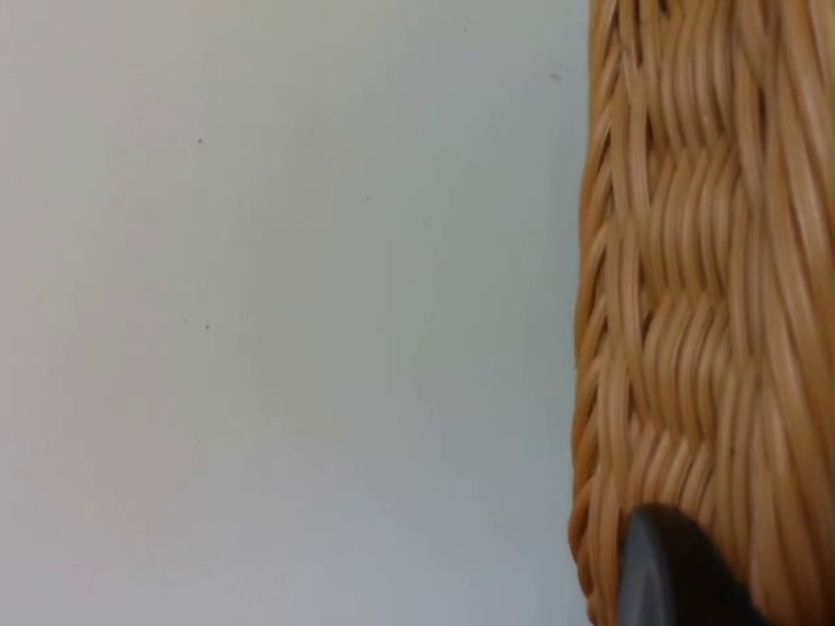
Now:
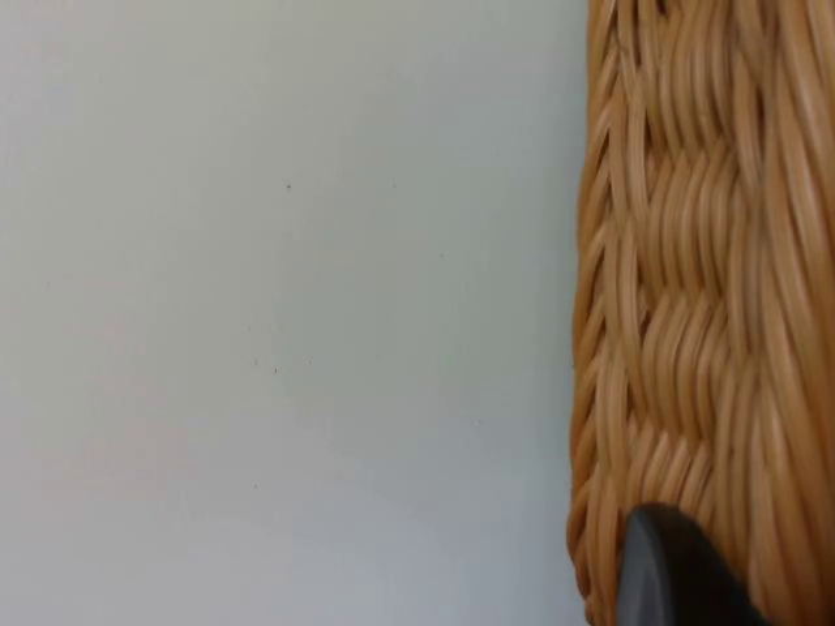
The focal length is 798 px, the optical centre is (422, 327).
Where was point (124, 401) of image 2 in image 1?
[55, 376]
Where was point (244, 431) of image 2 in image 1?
[183, 394]
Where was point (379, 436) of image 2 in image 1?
[322, 387]
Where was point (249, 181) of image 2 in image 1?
[159, 145]
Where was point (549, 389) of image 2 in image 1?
[492, 325]
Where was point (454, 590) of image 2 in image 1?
[414, 529]
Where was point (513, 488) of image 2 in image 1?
[464, 425]
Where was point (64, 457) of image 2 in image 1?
[0, 436]
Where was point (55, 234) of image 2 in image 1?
out of view
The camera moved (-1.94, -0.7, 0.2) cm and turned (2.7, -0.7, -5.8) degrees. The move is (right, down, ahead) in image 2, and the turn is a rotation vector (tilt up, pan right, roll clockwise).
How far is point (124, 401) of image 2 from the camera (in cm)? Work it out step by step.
Match in image 1: (55, 376)
Lens distortion: small
With the camera's turn undone = (55, 376) rotated by (-2.7, 0.7, 5.8) degrees = (61, 377)
Disparity in x = 61 − 124 = -63 px
Pixels from centre = 61 − 422 = -361 px
Depth = (focal length × move right − pixels from centre × move ahead) / disparity = (798 × (-1.94) − (-361) × 0.2) / (-63) = (-1548.12 − (-72.2)) / (-63) = -1475.92 / (-63) = 23.4 cm
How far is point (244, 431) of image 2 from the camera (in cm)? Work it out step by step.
Match in image 1: (183, 394)
Lens distortion: small
With the camera's turn undone = (183, 394) rotated by (-2.7, 0.7, 5.8) degrees = (185, 408)
Disparity in x = 185 − 244 = -59 px
Pixels from centre = 185 − 422 = -237 px
Depth = (focal length × move right − pixels from centre × move ahead) / disparity = (798 × (-1.94) − (-237) × 0.2) / (-59) = (-1548.12 − (-47.4)) / (-59) = -1500.72 / (-59) = 25.4 cm
